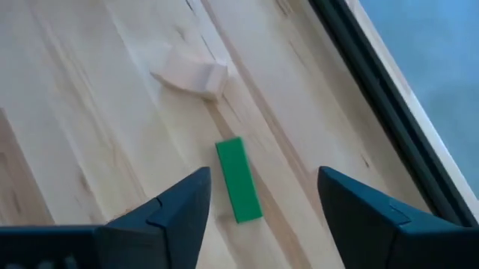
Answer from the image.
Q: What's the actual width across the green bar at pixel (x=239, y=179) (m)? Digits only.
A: 0.024
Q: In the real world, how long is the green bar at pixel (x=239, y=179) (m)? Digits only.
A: 0.075
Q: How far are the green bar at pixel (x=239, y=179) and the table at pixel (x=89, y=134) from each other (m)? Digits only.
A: 0.155
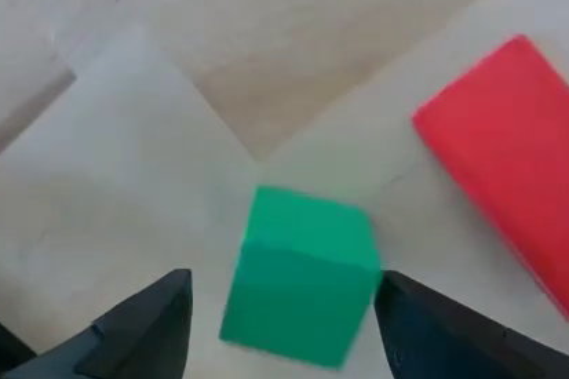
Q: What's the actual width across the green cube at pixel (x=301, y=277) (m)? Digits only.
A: 0.030
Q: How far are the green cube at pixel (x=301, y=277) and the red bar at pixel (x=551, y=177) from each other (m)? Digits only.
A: 0.060
